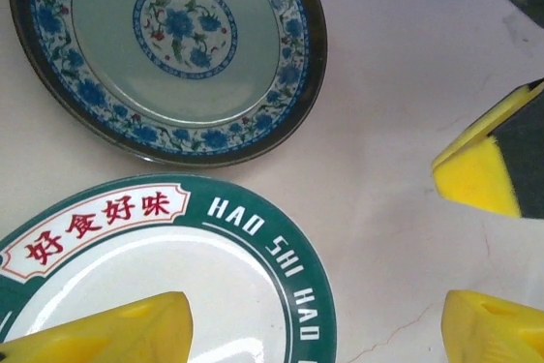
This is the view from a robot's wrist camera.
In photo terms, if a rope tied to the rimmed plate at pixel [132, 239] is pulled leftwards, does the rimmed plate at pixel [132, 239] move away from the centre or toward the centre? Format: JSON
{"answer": "away from the centre"}
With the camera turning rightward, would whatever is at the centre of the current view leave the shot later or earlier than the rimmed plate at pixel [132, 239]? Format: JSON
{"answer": "later"}
